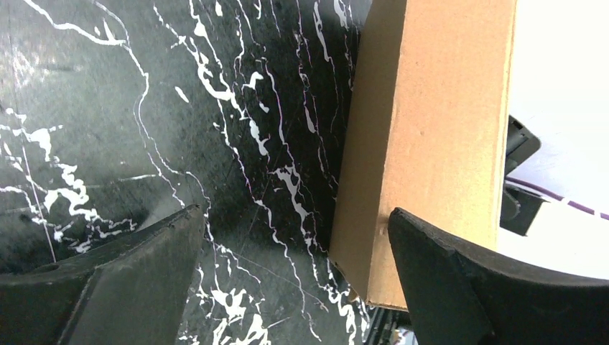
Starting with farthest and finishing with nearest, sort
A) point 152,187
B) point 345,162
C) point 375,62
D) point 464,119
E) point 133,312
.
point 345,162
point 375,62
point 464,119
point 152,187
point 133,312

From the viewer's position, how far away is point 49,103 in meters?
0.117

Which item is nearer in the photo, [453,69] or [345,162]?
[453,69]

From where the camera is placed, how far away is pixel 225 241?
0.200 m

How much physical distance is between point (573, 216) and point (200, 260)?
1.535 feet

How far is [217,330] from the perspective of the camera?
0.199 metres

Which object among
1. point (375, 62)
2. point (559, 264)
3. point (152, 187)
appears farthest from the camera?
point (559, 264)

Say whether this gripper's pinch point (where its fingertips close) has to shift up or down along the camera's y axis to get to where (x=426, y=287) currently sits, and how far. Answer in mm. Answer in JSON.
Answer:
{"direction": "down", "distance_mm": 20}

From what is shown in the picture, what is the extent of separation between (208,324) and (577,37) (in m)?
0.588

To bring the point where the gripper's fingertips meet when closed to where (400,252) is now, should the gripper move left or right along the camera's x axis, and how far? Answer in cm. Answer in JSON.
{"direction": "right", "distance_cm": 4.5}

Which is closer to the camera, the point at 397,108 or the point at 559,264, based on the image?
the point at 397,108

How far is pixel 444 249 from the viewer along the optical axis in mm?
92

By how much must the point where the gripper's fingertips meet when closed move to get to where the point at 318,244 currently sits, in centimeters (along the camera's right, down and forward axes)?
(2.2, 5.0, 15.6)

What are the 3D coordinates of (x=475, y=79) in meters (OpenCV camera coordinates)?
(0.105, -0.057, 0.183)

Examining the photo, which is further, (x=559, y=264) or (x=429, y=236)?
(x=559, y=264)

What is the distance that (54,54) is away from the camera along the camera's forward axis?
0.117 m

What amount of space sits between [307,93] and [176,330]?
208mm

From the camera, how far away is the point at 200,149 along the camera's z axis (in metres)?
0.178

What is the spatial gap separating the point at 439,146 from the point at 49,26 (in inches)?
7.42

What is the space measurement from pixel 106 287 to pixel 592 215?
0.531 meters

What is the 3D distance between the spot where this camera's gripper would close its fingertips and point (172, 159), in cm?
7.1

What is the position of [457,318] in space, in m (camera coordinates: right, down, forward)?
(0.043, 0.039, 0.084)

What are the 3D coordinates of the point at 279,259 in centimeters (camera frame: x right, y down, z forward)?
(-1.6, 6.8, 25.1)

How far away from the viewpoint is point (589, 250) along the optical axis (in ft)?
1.299

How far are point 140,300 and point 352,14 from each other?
341mm

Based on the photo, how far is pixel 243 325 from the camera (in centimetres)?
21.9

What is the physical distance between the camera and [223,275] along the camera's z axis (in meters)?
0.200
